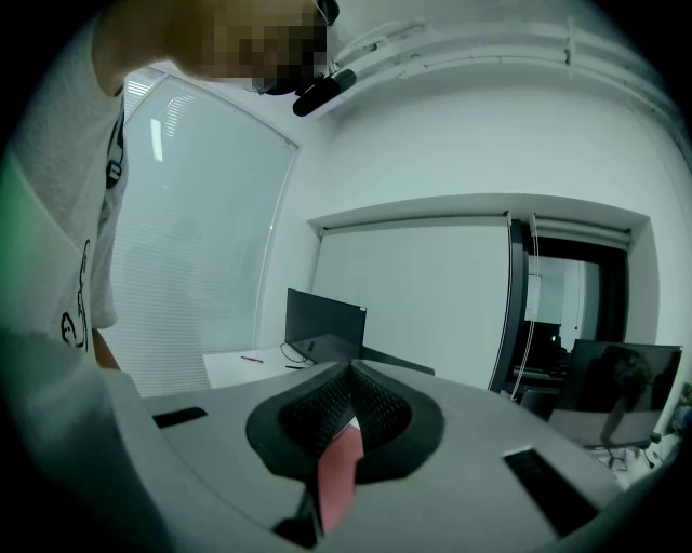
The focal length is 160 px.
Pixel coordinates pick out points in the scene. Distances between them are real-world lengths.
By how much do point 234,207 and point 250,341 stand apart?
944 millimetres

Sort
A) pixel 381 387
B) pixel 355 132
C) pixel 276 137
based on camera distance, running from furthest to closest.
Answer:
pixel 355 132, pixel 276 137, pixel 381 387

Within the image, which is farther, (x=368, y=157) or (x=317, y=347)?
(x=368, y=157)

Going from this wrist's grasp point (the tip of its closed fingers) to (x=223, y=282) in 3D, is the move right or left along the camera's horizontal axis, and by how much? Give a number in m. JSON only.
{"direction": "left", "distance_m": 0.795}

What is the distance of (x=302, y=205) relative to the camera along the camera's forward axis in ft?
4.23

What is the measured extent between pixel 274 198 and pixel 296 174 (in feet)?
1.03

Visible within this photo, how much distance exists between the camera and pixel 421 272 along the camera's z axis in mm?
865

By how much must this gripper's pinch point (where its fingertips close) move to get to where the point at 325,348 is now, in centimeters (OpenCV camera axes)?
(-10.2, 29.7, 64.6)

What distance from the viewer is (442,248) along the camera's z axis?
0.81 m

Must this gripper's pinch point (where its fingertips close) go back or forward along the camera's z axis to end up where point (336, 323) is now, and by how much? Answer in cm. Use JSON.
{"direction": "forward", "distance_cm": 60.5}

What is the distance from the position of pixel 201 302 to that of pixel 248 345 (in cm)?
44.1

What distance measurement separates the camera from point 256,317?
1075 mm

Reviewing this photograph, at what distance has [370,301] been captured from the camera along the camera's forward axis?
1027mm

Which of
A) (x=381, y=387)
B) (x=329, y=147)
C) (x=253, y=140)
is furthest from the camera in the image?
(x=329, y=147)

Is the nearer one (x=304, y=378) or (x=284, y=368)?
(x=304, y=378)

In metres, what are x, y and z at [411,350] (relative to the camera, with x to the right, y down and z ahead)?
(0.349, 0.409, 0.825)

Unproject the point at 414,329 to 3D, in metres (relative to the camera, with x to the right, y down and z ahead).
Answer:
(0.364, 0.293, 0.835)

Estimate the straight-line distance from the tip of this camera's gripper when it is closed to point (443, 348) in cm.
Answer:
85.6

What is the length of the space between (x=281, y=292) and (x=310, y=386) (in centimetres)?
124.4

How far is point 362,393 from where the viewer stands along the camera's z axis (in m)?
0.09

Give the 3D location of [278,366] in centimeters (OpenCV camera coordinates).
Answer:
(-42.1, 54.3, 86.6)

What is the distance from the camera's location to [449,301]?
75.2cm

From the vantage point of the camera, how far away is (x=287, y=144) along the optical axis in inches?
44.17

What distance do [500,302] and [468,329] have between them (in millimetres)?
201

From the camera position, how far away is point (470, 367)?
0.63 m

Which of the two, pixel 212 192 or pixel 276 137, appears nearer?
pixel 212 192

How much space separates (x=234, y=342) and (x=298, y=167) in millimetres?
1475
